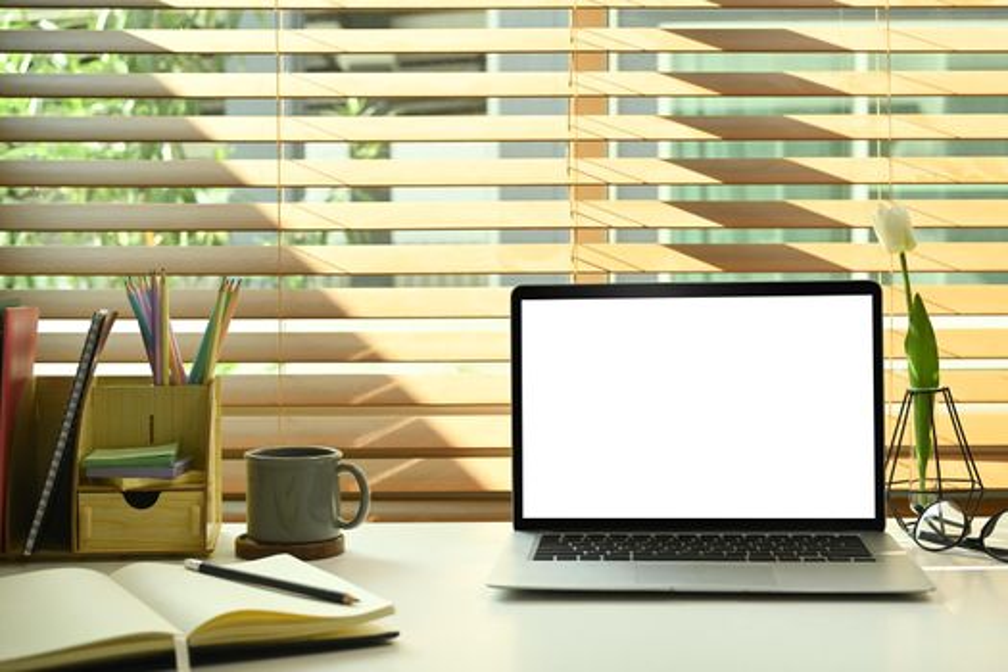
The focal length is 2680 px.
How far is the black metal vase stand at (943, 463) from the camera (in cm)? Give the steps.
Edges: (909, 389), (909, 519)
Real span ≈ 10.6 cm
Apparent span = 519 - 389 = 130 px
Distance = focal length * real span / apparent span = 2680 * 10.6 / 130 = 218.5 cm
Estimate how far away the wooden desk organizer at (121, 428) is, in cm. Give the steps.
Edges: (17, 467), (221, 467)
Real span ≈ 16.2 cm
Apparent span = 221 - 17 = 204 px
Distance = focal length * real span / apparent span = 2680 * 16.2 / 204 = 212.8 cm
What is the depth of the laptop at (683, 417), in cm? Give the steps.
Edges: (489, 581), (929, 581)
Real span ≈ 34.6 cm
Apparent span = 929 - 489 = 440 px
Distance = focal length * real span / apparent span = 2680 * 34.6 / 440 = 210.7 cm
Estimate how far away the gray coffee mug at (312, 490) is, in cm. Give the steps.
Edges: (246, 494), (371, 494)
Real span ≈ 9.8 cm
Apparent span = 371 - 246 = 125 px
Distance = focal length * real span / apparent span = 2680 * 9.8 / 125 = 210.1 cm
